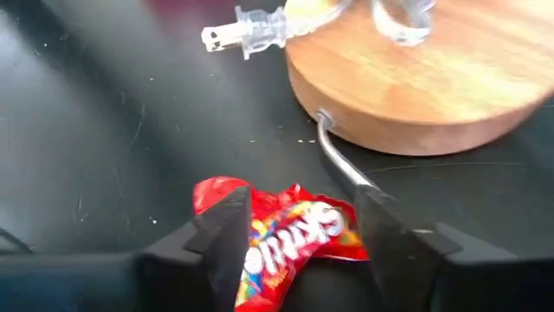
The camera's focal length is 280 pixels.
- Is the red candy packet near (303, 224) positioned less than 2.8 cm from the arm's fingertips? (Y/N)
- Y
